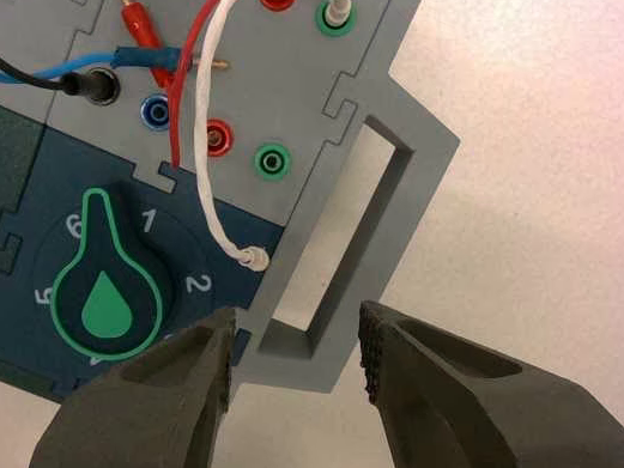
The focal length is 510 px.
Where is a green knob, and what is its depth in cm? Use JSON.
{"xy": [113, 285], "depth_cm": 18.2}
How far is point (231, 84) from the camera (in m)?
0.186
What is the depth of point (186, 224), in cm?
19.8
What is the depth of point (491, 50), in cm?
26.3
